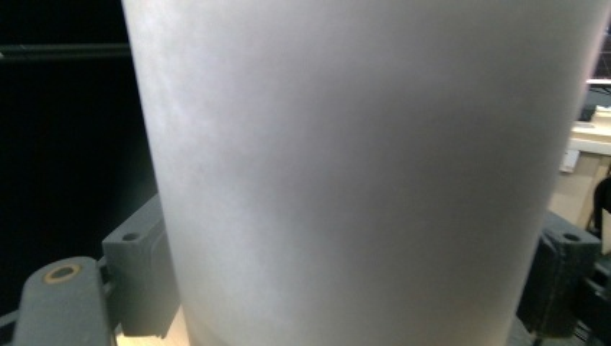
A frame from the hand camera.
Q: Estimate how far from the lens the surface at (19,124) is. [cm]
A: 91.3 cm.
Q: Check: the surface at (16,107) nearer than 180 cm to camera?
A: Yes.
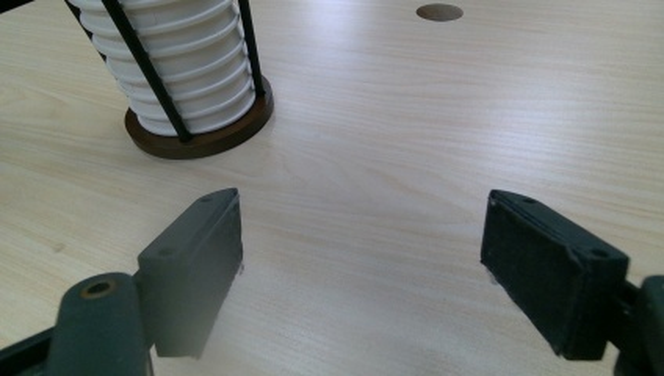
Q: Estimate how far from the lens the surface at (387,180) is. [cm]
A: 20.0 cm.
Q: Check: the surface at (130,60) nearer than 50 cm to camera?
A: Yes.
